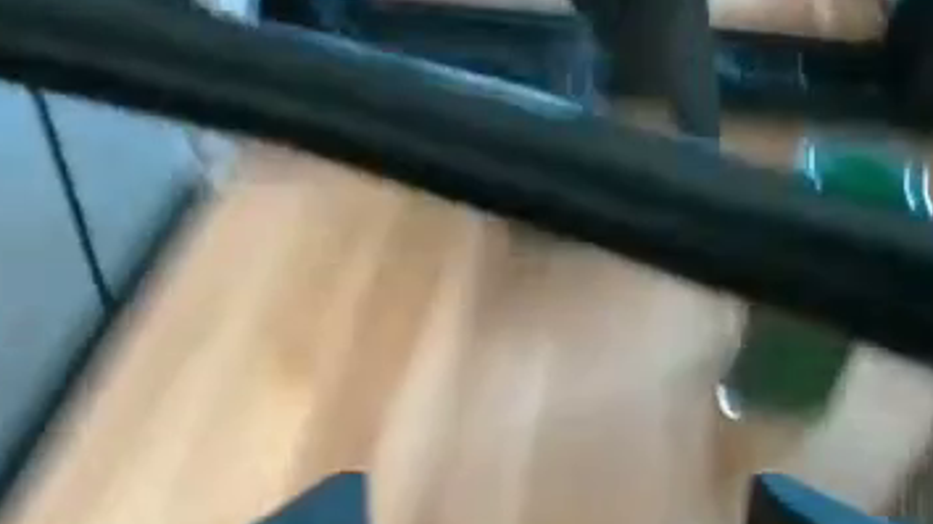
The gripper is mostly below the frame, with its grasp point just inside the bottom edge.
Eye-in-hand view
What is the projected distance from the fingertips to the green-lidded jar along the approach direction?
21.4 centimeters.
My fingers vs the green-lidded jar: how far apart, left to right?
Right by 11.0 centimeters.
